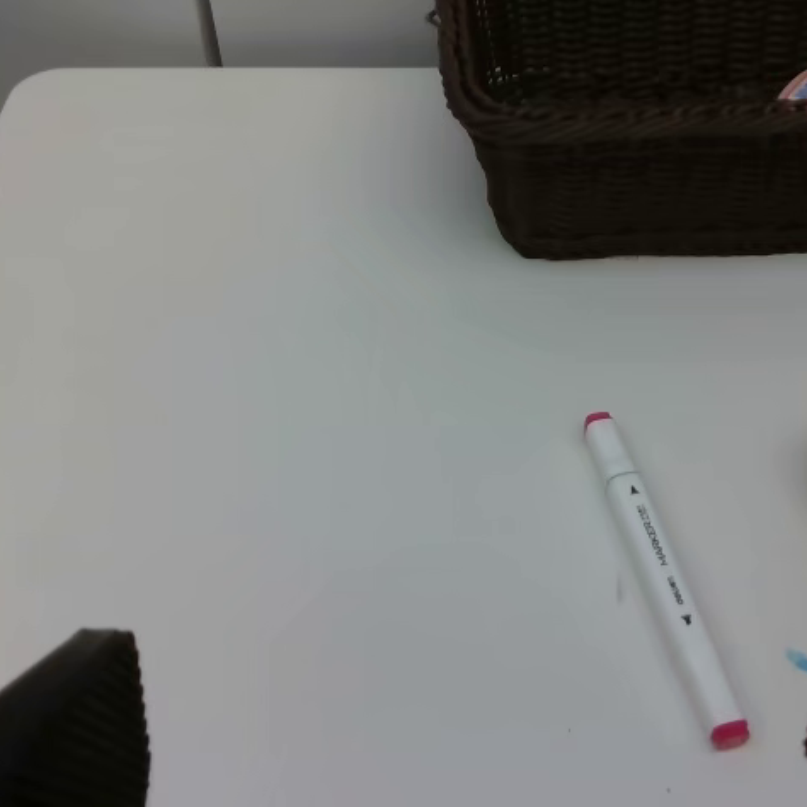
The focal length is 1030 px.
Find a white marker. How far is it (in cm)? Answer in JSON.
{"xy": [663, 578], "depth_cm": 40.4}
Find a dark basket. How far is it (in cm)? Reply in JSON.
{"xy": [714, 194], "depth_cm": 51.5}
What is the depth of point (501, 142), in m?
0.47
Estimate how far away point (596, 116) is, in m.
0.47
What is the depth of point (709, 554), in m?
0.43
